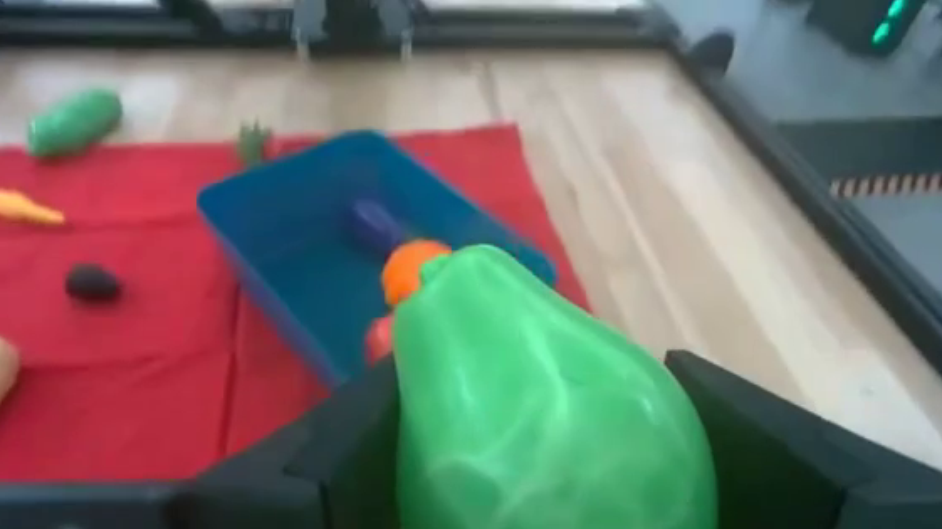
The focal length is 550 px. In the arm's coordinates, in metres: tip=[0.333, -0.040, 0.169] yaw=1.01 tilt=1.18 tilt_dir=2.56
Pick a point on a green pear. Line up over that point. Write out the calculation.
Green pear: pixel (533, 440)
Going straight down, the gripper lands at: (542, 387)
Error right in the image: about -0.006 m
Error up in the image: about -0.025 m
Image right, in the arm's axes = (cos(yaw), sin(yaw)) = (cos(1.01), sin(1.01)) = (0.532, 0.847)
Image up, in the arm's axes = (-sin(yaw), cos(yaw)) = (-0.847, 0.532)
Move = error right * image right + error up * image up = -0.006 * (0.532, 0.847) + (-0.025) * (-0.847, 0.532) = (0.018, -0.018) m
Goal = tip + move = (0.333, -0.040) + (0.018, -0.018) = (0.351, -0.058) m
Length of the move = sqrt(0.018^2 + (-0.018)^2) = 0.025 m
Lined up before moving (within 0.02 m)? 0.025 >= 0.02, so no
